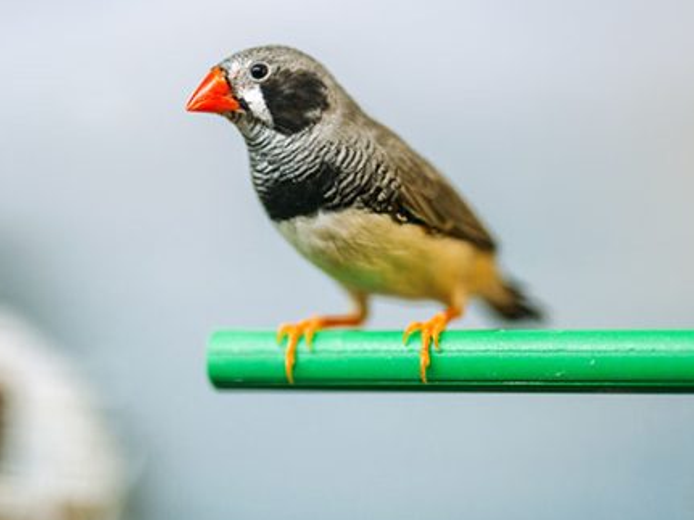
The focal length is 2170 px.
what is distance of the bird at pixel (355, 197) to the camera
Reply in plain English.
Looking through the camera, the bird at pixel (355, 197) is about 50.9 cm away.
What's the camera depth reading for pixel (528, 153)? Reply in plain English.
The photo places pixel (528, 153) at a depth of 70.5 cm.
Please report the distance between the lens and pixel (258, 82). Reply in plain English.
Relative to the camera, pixel (258, 82) sits at a depth of 49.1 cm.
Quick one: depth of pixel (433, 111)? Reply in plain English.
The distance between the lens and pixel (433, 111) is 69.3 cm.
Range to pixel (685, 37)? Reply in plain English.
The distance between the lens and pixel (685, 37) is 68.9 cm.
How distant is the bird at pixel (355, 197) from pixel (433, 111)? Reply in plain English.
Pixel (433, 111) and the bird at pixel (355, 197) are 18.7 cm apart.
